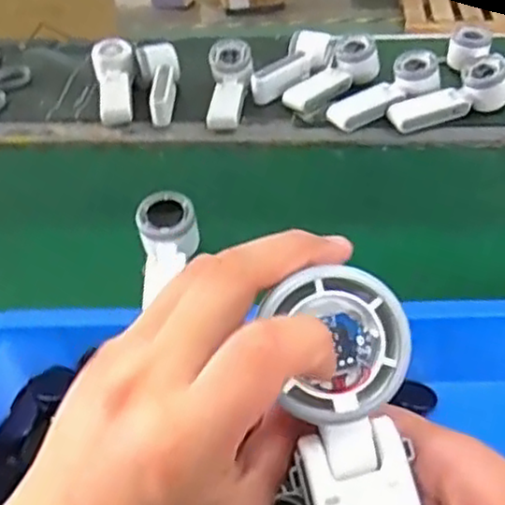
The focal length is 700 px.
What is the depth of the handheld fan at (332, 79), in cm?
99.8
